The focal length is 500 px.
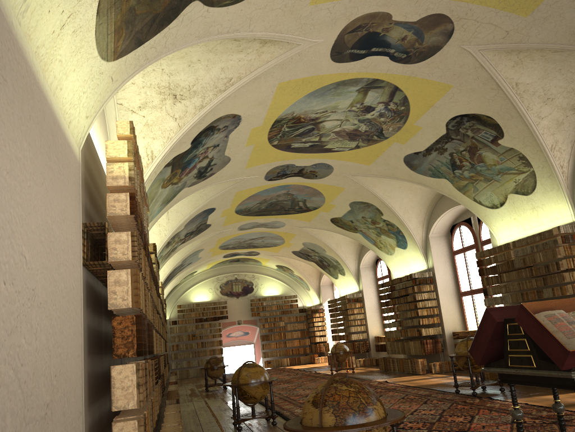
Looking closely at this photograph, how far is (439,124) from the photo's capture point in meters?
13.4

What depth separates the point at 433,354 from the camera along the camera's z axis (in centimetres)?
2004

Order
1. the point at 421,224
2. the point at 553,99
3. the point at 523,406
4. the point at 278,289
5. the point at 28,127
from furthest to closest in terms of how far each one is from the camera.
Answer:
1. the point at 278,289
2. the point at 421,224
3. the point at 553,99
4. the point at 523,406
5. the point at 28,127

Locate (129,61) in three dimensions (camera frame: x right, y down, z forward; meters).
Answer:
(-1.93, -2.02, 6.09)

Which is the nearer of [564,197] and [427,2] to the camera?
[427,2]

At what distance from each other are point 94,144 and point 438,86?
802 cm

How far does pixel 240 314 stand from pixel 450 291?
18839mm

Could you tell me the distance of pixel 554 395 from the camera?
21.8 feet

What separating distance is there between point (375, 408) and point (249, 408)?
10.4 meters

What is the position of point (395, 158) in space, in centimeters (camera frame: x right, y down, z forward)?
(343, -213, 1587)

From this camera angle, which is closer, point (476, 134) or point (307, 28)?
point (307, 28)

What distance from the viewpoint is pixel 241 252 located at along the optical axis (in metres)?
31.8

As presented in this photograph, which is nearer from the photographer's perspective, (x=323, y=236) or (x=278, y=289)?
(x=323, y=236)

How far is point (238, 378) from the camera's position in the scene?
11243 millimetres

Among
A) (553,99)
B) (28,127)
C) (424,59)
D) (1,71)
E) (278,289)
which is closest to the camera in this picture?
(1,71)

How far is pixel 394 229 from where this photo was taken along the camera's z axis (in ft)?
68.0

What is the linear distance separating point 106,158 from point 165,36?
5.85ft

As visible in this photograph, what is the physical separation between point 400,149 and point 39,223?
12.8m

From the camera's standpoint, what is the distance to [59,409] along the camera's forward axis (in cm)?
406

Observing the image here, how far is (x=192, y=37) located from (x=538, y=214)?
35.9 ft

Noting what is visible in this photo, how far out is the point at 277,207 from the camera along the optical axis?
71.9 feet

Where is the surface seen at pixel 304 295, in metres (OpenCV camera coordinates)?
(1.26, 5.13, 36.72)

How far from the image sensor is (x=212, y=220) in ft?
68.5
